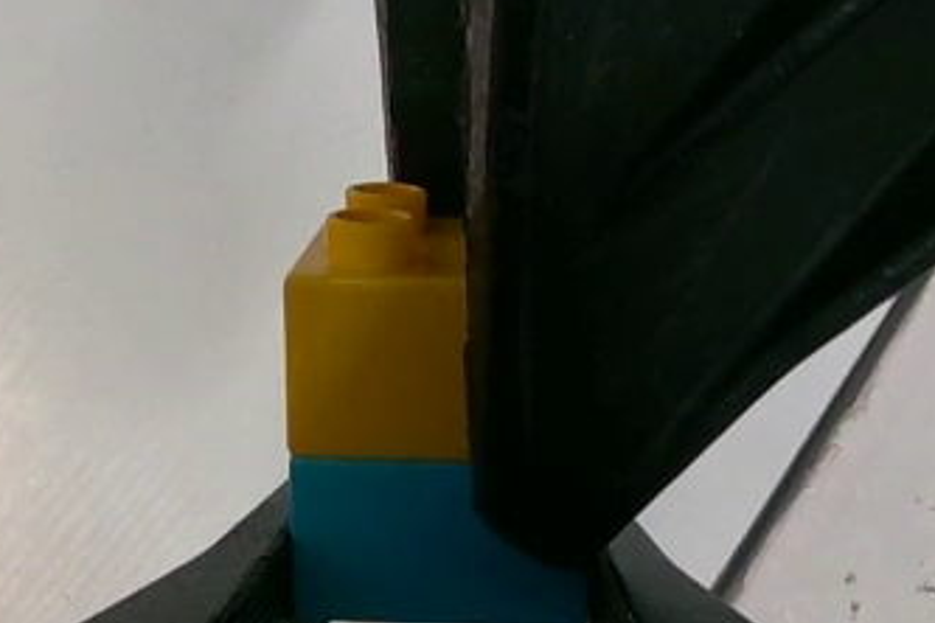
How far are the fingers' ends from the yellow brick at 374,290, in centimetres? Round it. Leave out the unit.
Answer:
5
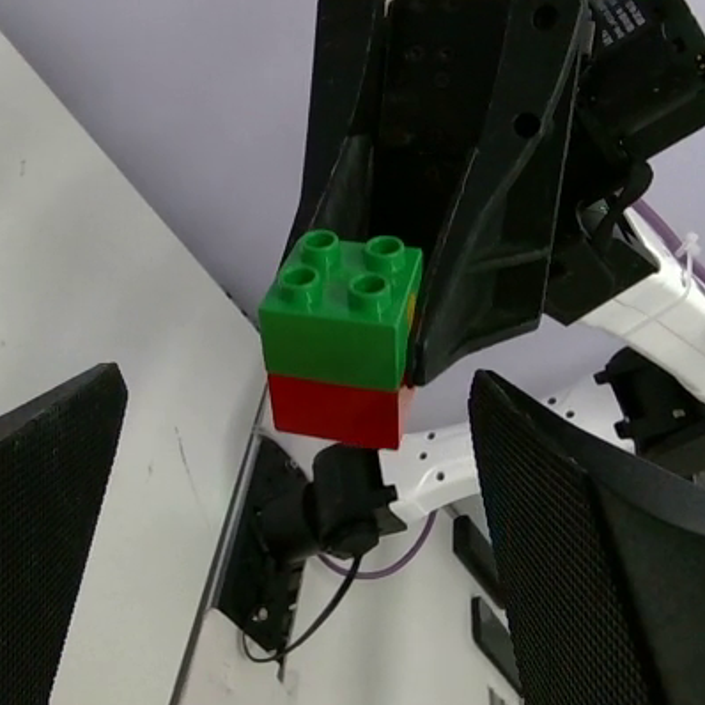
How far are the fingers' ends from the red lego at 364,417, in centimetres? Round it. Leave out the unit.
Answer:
2
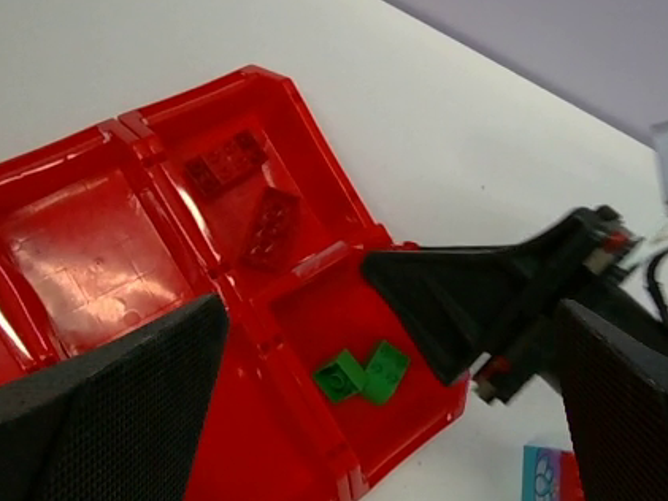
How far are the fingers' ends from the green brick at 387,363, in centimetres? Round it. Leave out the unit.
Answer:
38
